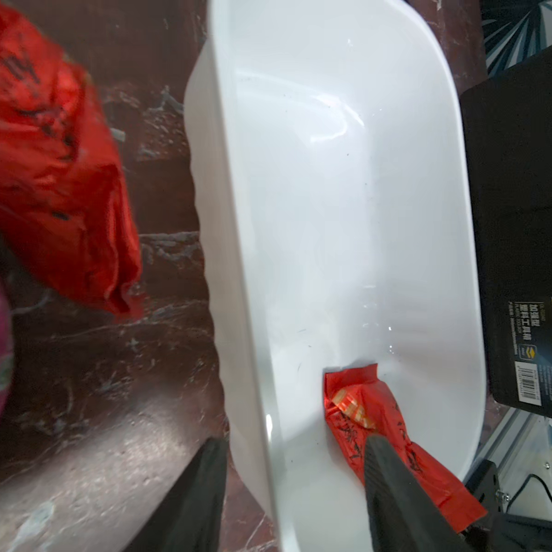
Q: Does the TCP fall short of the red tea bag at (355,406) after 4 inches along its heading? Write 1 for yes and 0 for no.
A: 0
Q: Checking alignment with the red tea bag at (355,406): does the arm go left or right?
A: right
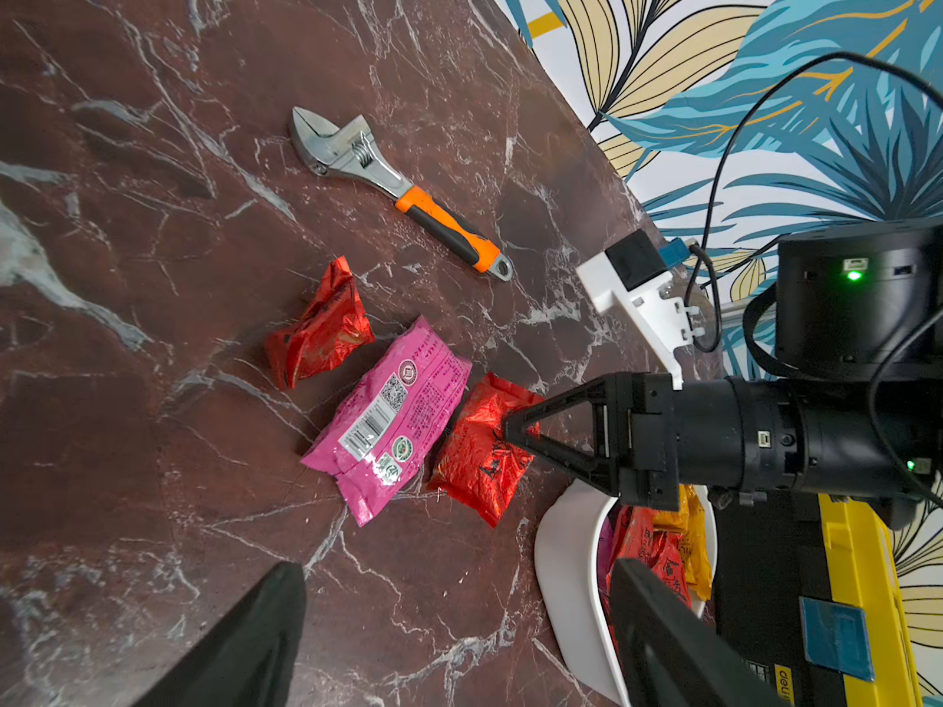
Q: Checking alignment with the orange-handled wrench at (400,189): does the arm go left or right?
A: left
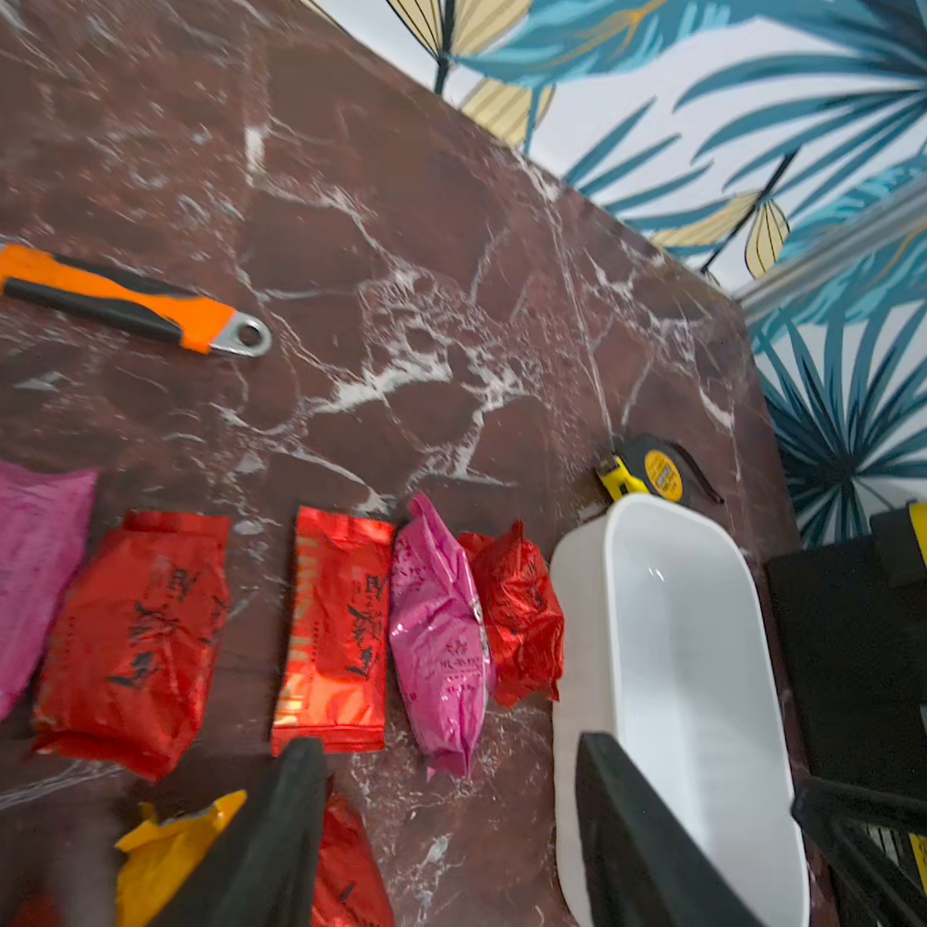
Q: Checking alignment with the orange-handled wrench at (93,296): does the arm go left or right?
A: left
